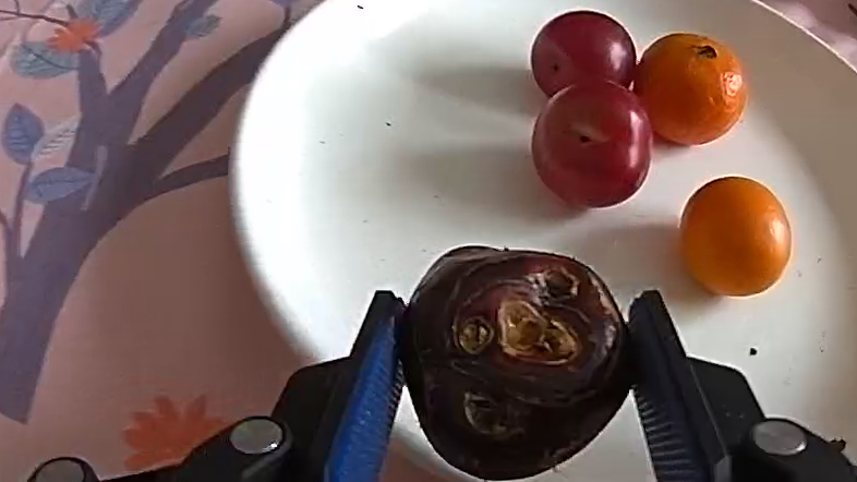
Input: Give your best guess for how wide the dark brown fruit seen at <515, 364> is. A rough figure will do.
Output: 4 cm
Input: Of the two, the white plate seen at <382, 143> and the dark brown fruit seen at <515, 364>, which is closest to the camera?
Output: the dark brown fruit
